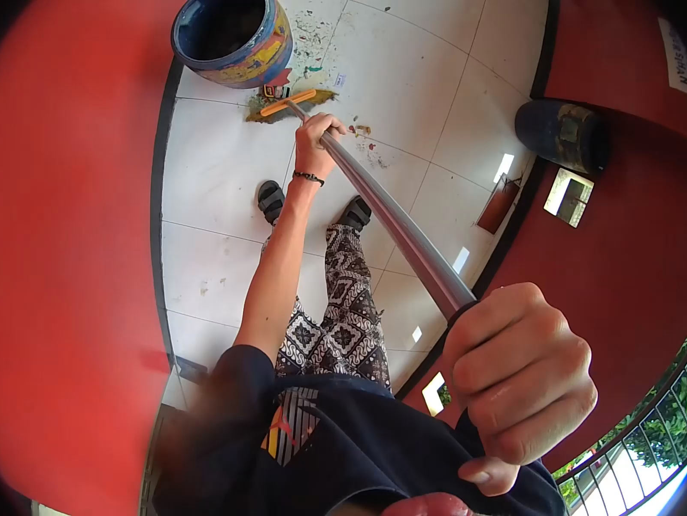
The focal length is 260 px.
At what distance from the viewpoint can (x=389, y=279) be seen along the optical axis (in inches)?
55.07

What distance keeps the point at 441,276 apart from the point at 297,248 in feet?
0.955

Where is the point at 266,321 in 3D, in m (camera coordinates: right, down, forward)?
(-0.110, 0.091, 0.360)

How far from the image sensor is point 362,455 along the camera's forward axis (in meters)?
0.181

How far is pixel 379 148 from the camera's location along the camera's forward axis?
1.078 meters

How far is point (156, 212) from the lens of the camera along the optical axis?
103.8cm

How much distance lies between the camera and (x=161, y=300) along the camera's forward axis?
4.108 ft

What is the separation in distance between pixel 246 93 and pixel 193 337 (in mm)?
1473

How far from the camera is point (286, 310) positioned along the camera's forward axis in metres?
0.391

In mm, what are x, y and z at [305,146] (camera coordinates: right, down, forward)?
(-59, -173, 382)

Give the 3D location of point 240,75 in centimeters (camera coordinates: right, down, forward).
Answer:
(-27.4, -48.5, 53.6)

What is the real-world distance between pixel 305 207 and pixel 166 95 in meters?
0.967

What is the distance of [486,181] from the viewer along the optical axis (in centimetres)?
121.4

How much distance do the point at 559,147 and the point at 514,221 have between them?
594 millimetres

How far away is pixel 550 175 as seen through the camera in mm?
1057

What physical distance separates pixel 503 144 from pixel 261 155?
1225 millimetres

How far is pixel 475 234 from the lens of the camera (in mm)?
1355

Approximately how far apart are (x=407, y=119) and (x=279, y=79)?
1.866ft
